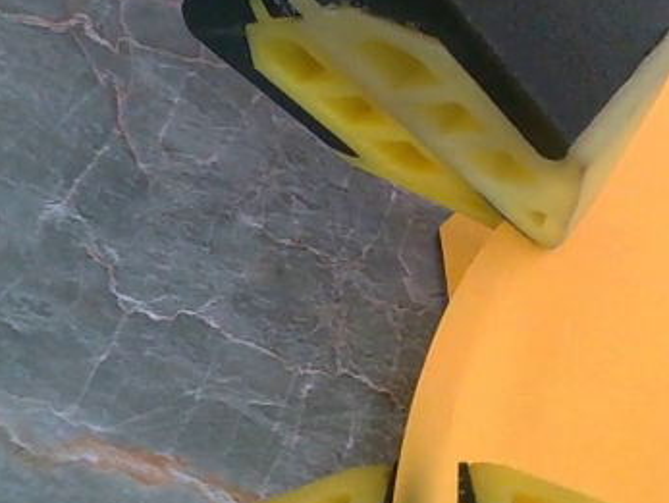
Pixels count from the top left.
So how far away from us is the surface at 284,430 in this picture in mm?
Approximately 152 millimetres.

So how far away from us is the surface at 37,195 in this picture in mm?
Approximately 164 millimetres.

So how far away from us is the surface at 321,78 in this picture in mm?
Approximately 108 millimetres.

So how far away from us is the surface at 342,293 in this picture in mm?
Approximately 171 millimetres.

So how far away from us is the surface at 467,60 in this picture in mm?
Approximately 84 millimetres.

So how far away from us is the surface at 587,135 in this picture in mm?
Approximately 93 millimetres.

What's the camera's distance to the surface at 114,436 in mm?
Approximately 145 millimetres.

